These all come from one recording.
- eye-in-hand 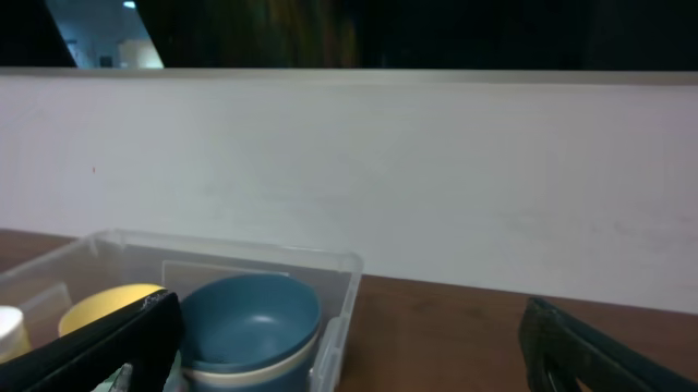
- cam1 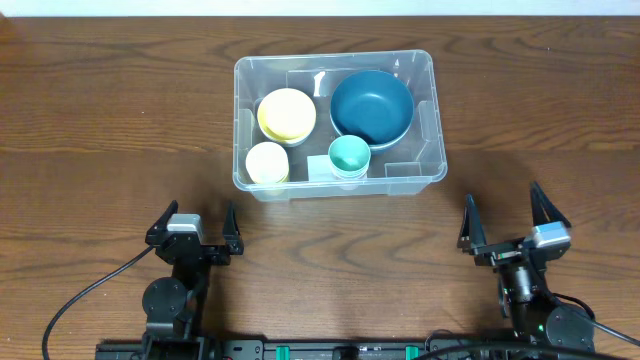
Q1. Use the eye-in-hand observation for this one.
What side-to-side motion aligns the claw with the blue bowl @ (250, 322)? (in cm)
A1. left: 12

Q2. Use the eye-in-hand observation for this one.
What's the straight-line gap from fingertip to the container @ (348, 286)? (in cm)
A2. 32

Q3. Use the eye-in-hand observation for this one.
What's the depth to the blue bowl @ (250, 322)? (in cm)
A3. 45

